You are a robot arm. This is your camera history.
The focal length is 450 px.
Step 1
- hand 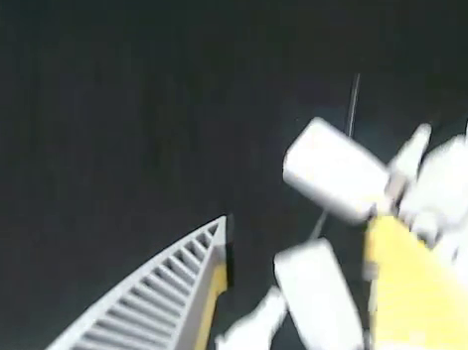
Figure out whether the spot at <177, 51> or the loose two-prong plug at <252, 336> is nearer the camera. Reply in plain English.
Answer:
Checking the loose two-prong plug at <252, 336> against the spot at <177, 51>, the one with less depth is the loose two-prong plug at <252, 336>.
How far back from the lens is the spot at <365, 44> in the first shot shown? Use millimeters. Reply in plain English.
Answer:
The estimated depth of the spot at <365, 44> in the first shot shown from the camera is 266 millimeters.
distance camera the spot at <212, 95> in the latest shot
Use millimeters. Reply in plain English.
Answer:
From where the picture was taken, the spot at <212, 95> in the latest shot is about 258 millimeters away.
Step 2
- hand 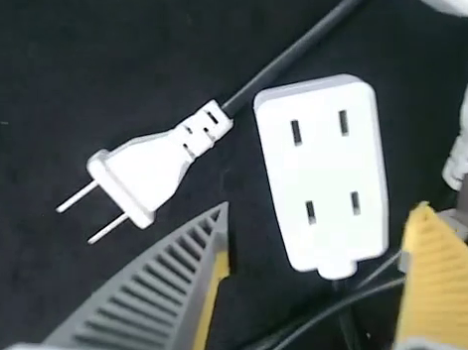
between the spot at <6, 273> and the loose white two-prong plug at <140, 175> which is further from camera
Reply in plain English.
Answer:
When the spot at <6, 273> and the loose white two-prong plug at <140, 175> are compared by camera distance, the farther is the spot at <6, 273>.
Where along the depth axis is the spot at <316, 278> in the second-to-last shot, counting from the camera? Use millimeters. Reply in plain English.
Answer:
From the lens, the spot at <316, 278> in the second-to-last shot is about 206 millimeters away.
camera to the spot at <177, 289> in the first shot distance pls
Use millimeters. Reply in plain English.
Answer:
Seen from the camera, the spot at <177, 289> in the first shot lies at a depth of 99 millimeters.
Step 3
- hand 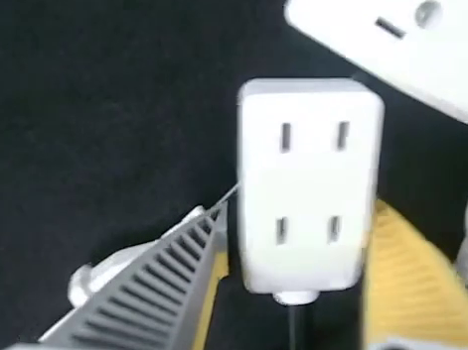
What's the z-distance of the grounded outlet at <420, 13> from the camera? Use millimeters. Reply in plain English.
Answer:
The grounded outlet at <420, 13> appears at a camera distance of 89 millimeters.
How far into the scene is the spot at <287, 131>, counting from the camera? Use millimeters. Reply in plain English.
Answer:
The distance from the camera to the spot at <287, 131> is 93 millimeters.
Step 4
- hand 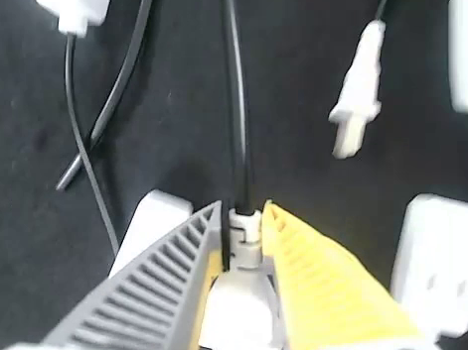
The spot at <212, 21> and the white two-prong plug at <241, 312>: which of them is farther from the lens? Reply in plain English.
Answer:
Ranking the spot at <212, 21> and the white two-prong plug at <241, 312> by depth, the farther comes out as the spot at <212, 21>.
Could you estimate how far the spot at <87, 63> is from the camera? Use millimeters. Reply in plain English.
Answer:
The camera sees the spot at <87, 63> at a depth of 201 millimeters.
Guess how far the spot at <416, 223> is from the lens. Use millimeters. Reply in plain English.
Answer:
Measured from the camera, the spot at <416, 223> is 177 millimeters away.
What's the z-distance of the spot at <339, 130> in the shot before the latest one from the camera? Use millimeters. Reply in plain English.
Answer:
The range from the camera to the spot at <339, 130> in the shot before the latest one is 92 millimeters.
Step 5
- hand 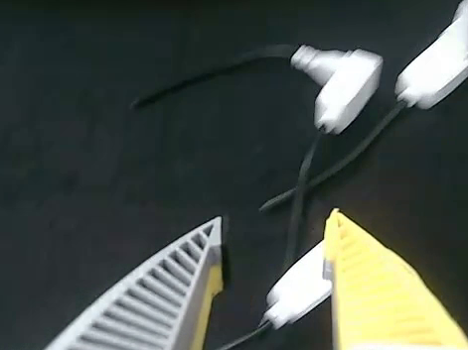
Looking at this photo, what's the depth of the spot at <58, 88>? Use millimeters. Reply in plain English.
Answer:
The depth at the spot at <58, 88> is 323 millimeters.
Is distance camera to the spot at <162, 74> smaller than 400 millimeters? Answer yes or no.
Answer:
Yes.
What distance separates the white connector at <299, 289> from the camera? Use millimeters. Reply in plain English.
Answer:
The white connector at <299, 289> appears at a camera distance of 221 millimeters.
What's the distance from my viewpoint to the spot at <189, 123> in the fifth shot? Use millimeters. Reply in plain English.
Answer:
The distance from the camera to the spot at <189, 123> in the fifth shot is 299 millimeters.
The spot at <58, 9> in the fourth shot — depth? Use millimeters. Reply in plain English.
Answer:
The camera is separated from the spot at <58, 9> in the fourth shot by 180 millimeters.
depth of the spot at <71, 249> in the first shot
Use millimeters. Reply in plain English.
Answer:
From where the picture was taken, the spot at <71, 249> in the first shot is about 236 millimeters away.
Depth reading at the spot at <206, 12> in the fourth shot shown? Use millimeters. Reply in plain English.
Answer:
In camera coordinates, the spot at <206, 12> in the fourth shot shown has a depth of 193 millimeters.
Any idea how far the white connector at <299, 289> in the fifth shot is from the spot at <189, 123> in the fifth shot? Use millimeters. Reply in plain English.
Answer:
The distance from the white connector at <299, 289> in the fifth shot to the spot at <189, 123> in the fifth shot is 133 millimeters.
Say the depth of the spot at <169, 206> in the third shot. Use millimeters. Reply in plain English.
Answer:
The distance between the lens and the spot at <169, 206> in the third shot is 126 millimeters.
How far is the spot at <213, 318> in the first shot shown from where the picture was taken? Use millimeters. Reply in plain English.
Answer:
The spot at <213, 318> in the first shot shown lies at roughly 222 millimeters from the camera.
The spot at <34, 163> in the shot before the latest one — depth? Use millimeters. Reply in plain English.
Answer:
The z-distance from the camera to the spot at <34, 163> in the shot before the latest one is 208 millimeters.
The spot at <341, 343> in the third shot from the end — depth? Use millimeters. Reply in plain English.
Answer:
The camera sees the spot at <341, 343> in the third shot from the end at a depth of 132 millimeters.
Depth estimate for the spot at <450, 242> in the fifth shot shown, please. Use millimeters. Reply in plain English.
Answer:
The spot at <450, 242> in the fifth shot shown sits 244 millimeters from the camera.
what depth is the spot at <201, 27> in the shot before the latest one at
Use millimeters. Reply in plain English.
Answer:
The depth at the spot at <201, 27> in the shot before the latest one is 194 millimeters.
